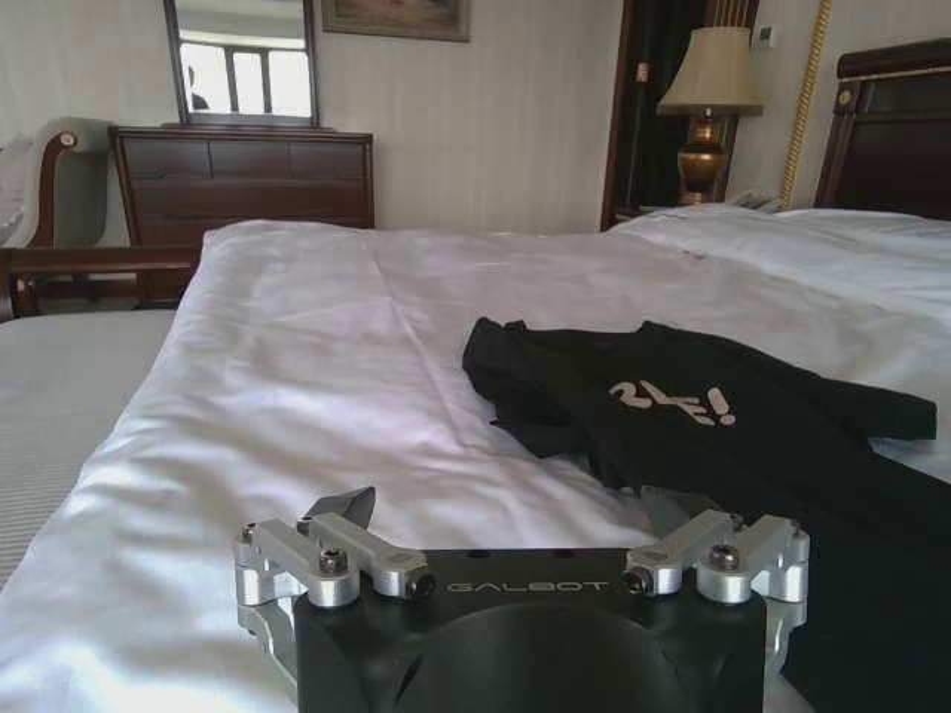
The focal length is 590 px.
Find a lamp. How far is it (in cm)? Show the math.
Position in the image: (711, 88)
Opposite edges: (695, 30), (721, 173)
Span in pixels = sqrt((721 - 695)^2 + (173 - 30)^2) = 145 px
Real span: about 58.9 cm
Depth = focal length * real span / span in pixels = 590 * 58.9 / 145 = 239.7 cm
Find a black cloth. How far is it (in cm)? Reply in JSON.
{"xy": [675, 409], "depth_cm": 54.5}
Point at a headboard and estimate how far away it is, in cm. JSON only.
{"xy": [889, 137], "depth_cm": 194.1}
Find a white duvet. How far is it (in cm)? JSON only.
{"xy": [305, 379], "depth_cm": 59.3}
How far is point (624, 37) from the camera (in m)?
3.467
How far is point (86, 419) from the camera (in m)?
0.868
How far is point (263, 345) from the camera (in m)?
0.703
